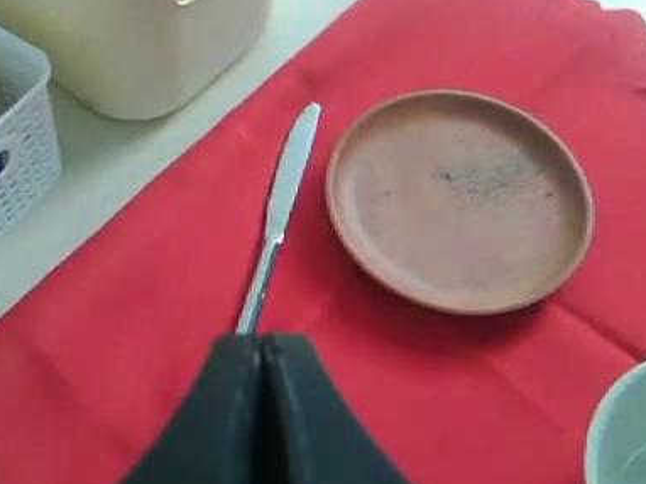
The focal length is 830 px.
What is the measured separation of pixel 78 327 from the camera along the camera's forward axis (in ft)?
1.403

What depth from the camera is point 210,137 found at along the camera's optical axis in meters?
0.492

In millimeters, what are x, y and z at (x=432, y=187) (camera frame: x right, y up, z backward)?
(63, 32, -489)

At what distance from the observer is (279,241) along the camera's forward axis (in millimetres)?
471

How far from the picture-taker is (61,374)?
41.6 centimetres

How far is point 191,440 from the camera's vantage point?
0.087 meters

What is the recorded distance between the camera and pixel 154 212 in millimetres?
464

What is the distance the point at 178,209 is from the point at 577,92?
0.867 feet

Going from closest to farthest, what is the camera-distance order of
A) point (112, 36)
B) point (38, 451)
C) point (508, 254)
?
point (38, 451) < point (112, 36) < point (508, 254)

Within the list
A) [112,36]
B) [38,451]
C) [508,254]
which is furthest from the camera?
[508,254]

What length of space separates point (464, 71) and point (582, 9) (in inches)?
4.13

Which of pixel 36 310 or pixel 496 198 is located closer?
pixel 36 310

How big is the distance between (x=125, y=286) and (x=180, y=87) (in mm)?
132

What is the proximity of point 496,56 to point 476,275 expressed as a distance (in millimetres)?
166

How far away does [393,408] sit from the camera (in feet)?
1.411

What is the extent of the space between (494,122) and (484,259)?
9.3cm

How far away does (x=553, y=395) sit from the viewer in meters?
0.437

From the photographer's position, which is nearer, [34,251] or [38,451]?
[38,451]

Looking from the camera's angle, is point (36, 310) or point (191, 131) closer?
point (36, 310)

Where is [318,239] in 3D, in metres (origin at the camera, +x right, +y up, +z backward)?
(-0.002, 0.002, -0.475)

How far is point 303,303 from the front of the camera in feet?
1.494

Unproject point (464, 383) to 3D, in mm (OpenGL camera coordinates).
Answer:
(71, -71, -438)
